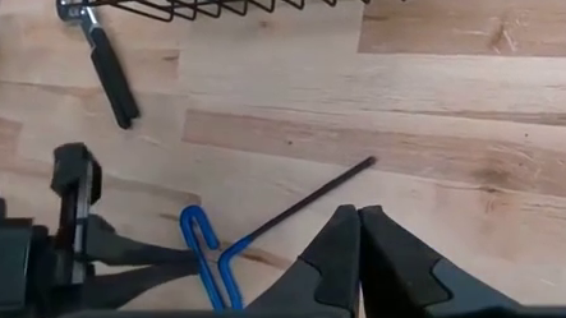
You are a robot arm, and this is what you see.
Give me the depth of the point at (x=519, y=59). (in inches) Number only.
10.1
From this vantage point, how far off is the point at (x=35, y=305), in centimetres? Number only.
28.3
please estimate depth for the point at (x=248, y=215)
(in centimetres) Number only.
35.2
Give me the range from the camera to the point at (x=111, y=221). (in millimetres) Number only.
433
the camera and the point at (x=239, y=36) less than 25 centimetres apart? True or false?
false
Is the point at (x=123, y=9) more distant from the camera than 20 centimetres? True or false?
true
